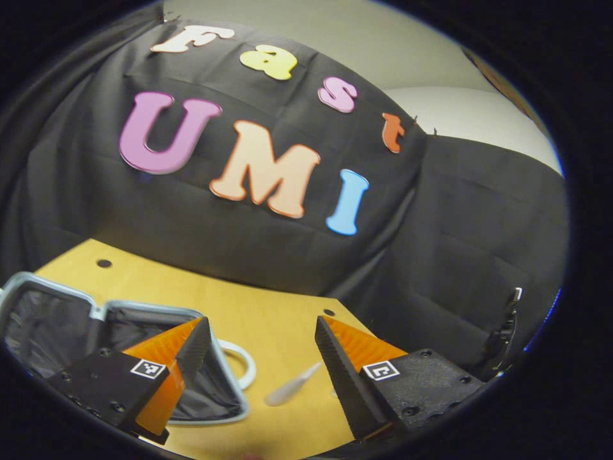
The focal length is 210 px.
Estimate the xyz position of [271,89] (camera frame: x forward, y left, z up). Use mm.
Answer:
(565, 94, 573)

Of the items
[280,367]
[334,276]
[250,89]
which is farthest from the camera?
[334,276]

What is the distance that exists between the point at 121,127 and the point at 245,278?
0.791 metres

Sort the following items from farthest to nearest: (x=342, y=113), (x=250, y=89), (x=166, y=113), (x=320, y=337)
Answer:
(x=342, y=113)
(x=250, y=89)
(x=166, y=113)
(x=320, y=337)

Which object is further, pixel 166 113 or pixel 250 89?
pixel 250 89

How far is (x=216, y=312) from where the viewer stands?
0.481m

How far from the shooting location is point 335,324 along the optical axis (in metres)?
0.125

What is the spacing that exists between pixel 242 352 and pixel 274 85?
0.907m

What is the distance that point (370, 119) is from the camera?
31.78 inches

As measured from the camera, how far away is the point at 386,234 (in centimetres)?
95.7

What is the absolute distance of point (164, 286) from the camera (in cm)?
47.5

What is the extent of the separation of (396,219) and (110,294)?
1.154m

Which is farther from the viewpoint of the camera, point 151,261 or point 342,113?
point 342,113

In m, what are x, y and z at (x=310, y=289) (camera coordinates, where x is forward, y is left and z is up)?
(0.889, -0.023, -0.304)

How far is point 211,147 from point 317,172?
388mm

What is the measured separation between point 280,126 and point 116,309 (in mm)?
756

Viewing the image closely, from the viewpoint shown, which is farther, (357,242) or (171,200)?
(357,242)

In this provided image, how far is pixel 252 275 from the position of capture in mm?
749

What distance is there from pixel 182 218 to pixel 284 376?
0.596 meters

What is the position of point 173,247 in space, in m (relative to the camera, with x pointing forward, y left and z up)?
(0.593, 0.454, -0.068)

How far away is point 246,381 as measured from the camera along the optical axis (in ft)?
0.825

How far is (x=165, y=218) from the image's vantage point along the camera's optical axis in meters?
0.547

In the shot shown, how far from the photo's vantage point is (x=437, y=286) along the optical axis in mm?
763
